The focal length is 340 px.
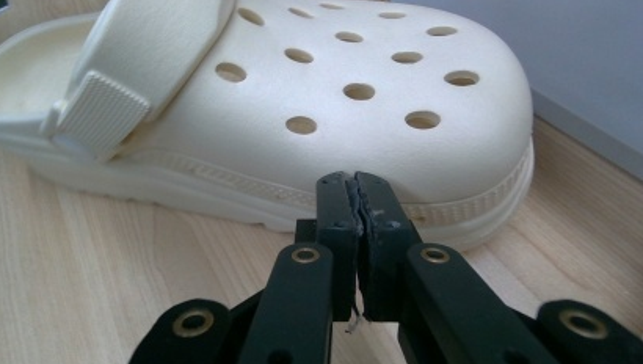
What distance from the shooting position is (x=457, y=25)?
15.9 centimetres

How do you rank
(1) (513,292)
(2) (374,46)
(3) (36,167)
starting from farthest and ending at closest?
(3) (36,167) > (2) (374,46) > (1) (513,292)

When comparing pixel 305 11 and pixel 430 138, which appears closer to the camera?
pixel 430 138

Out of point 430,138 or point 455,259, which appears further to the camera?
point 430,138

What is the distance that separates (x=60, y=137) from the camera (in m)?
0.143

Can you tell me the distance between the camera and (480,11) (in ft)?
0.654

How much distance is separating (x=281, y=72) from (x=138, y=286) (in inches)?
4.60

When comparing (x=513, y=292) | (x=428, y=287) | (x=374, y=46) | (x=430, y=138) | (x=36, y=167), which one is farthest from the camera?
(x=36, y=167)

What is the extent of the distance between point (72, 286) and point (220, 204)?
82 mm

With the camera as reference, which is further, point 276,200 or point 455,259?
point 276,200

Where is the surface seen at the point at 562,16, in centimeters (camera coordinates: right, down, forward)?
(13.3, -9.1, 18.7)

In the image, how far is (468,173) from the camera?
0.102 meters

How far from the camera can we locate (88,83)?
108mm

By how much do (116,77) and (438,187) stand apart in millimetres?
107

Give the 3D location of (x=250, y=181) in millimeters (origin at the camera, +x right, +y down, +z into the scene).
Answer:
(-28, 0, 135)

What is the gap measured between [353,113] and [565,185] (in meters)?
0.104

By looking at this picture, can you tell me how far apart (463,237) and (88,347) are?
164 mm

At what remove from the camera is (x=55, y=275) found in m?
0.167

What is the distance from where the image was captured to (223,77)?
132mm

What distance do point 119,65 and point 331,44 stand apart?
87 mm

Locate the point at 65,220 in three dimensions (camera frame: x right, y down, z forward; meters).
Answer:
(-0.138, 0.021, 0.182)

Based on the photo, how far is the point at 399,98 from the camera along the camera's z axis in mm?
122

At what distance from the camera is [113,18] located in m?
0.099
